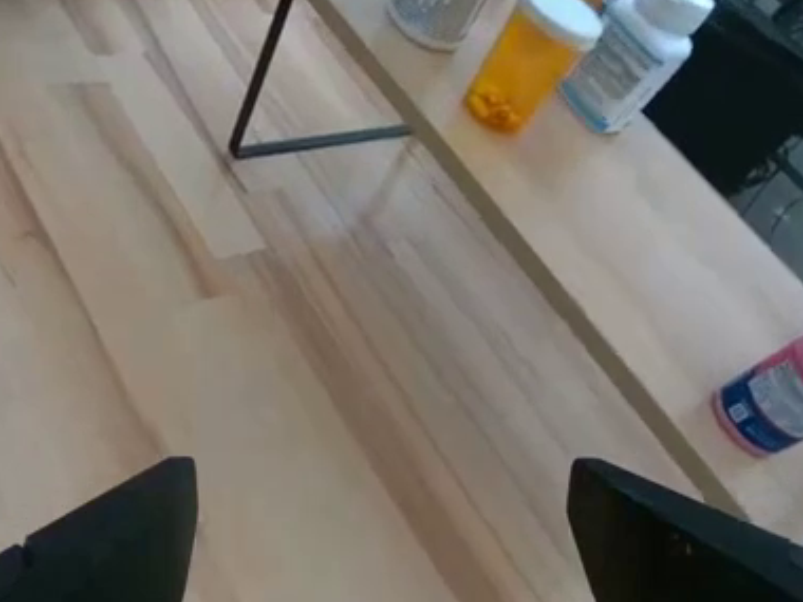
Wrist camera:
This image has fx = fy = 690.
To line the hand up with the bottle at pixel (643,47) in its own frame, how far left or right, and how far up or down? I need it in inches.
The gripper should go 6.6 in right and 3.5 in up.

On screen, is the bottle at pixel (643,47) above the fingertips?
Yes.

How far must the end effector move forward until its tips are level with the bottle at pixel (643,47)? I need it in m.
That'd be 0.324 m.

